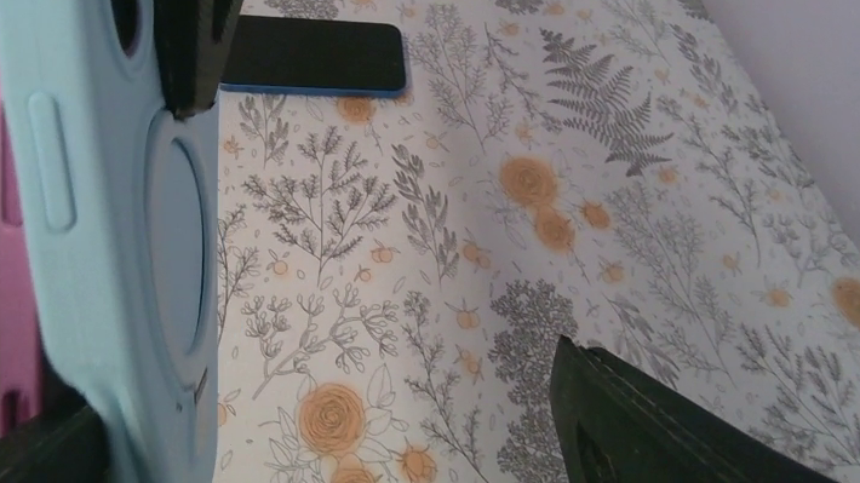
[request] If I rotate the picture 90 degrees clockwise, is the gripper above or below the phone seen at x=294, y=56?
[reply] below
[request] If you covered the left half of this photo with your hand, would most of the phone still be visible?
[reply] no
